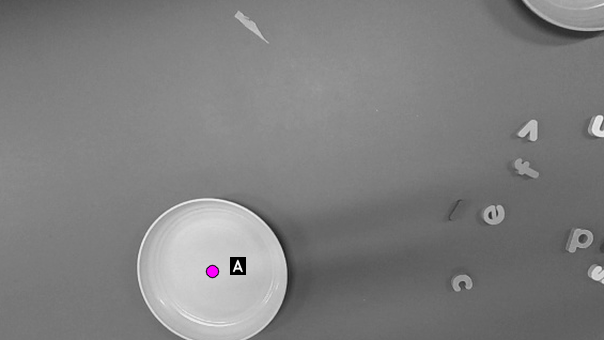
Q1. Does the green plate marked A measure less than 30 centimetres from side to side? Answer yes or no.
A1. Yes.

